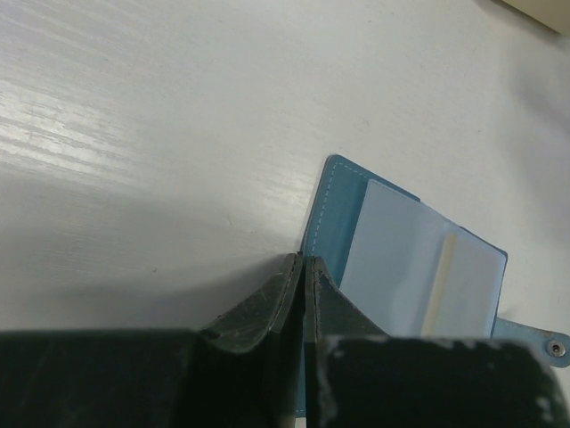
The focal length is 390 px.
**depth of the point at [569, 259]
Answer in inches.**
Maybe 12.3 inches.

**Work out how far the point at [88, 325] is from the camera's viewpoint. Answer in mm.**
Depth: 115 millimetres.

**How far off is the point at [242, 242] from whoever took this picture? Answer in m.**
Somewhere near 0.141 metres.

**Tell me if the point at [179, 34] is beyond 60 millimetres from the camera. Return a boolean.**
True

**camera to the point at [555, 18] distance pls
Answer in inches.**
9.3 inches.

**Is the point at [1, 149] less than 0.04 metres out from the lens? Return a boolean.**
False

